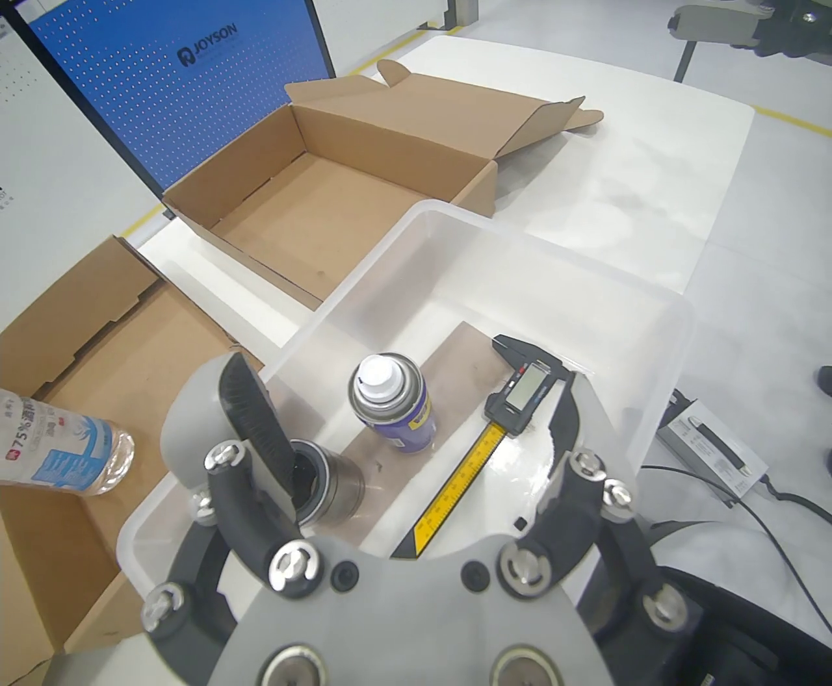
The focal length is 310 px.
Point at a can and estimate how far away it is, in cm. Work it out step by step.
Pixel: (388, 392)
Edges: (356, 414), (428, 394)
Size in pixels = sqrt((428 - 356)^2 + (414 - 394)^2) = 75 px
Real size ≈ 4.1 cm
Distance from the camera = focal length * real size / size in pixels = 310 * 4.1 / 75 = 16.9 cm
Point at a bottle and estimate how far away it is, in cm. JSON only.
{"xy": [70, 451], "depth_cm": 21.9}
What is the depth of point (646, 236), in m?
0.314
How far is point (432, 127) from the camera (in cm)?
34.4
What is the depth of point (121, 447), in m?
0.262
